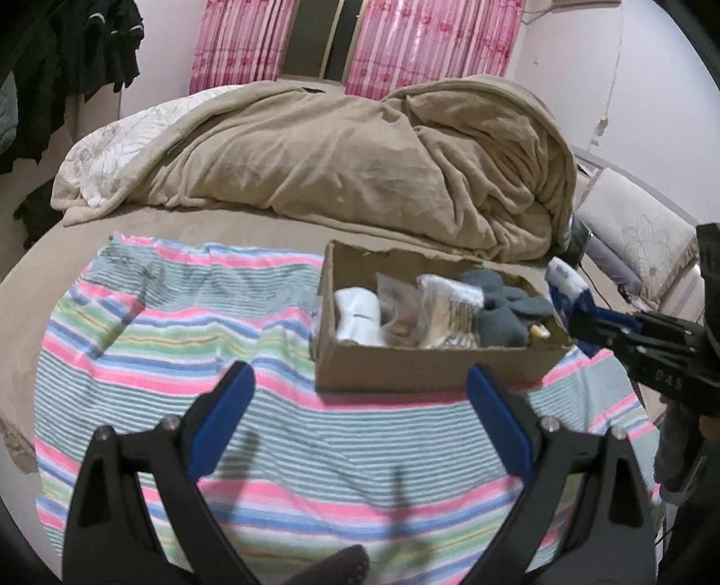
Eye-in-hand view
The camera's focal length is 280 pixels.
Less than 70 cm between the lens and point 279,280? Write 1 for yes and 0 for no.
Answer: 1
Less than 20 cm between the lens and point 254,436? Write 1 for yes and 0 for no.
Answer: 1
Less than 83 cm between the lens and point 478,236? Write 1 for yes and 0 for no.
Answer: 1
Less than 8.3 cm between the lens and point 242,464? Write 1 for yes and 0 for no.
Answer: 0
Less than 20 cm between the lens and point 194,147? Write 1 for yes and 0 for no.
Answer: 0
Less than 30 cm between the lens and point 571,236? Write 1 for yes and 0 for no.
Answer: 0
